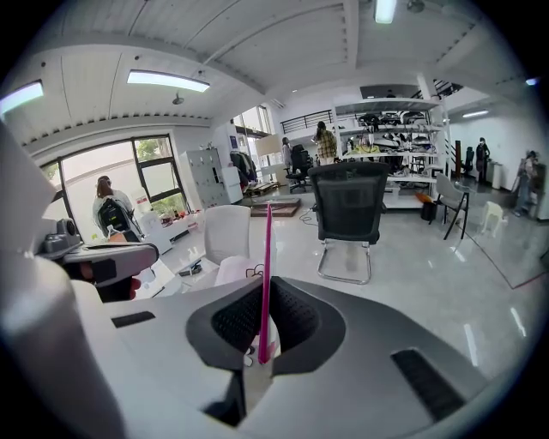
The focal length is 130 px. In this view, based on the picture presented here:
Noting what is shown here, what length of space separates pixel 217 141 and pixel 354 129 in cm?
375.2

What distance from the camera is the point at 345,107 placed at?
155.7cm

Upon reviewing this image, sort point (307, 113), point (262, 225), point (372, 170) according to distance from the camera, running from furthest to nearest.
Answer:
point (307, 113) → point (262, 225) → point (372, 170)

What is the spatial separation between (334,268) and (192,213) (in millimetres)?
3020

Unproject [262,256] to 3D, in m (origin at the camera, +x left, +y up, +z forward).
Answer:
(0.114, -0.536, 1.608)

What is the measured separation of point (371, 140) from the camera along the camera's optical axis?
5.227 feet

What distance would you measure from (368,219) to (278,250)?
1144 mm

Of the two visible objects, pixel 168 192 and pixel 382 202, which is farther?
pixel 168 192

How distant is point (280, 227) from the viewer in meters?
2.276

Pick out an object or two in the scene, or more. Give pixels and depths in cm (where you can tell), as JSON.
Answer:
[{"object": "black chair", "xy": [347, 210], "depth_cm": 82.3}, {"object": "packet", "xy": [268, 267]}]

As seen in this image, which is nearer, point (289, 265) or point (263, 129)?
point (289, 265)

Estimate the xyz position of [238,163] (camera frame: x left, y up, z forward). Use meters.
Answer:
(1.050, 1.650, 3.913)

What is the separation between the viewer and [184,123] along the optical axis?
2513mm

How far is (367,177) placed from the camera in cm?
62.7

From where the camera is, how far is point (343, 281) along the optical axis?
0.984 meters

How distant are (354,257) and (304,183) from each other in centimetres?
257.6

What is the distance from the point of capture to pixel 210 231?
0.834 m

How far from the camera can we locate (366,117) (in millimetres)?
1471
